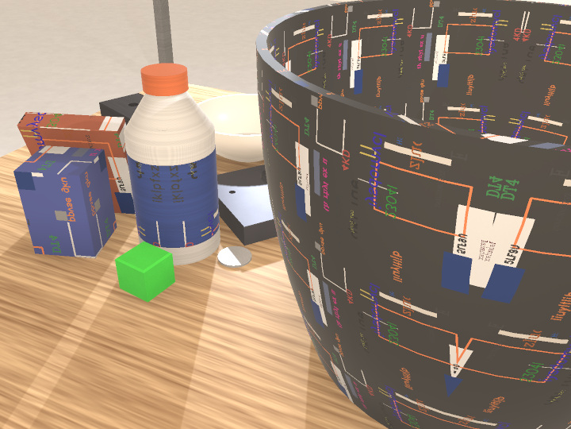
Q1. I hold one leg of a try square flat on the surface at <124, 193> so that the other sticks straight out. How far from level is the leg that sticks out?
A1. 17°

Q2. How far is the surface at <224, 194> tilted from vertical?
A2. 90°

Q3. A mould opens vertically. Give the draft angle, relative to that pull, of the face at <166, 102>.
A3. 34°

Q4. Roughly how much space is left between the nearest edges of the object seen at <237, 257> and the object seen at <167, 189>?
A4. 0.005 metres

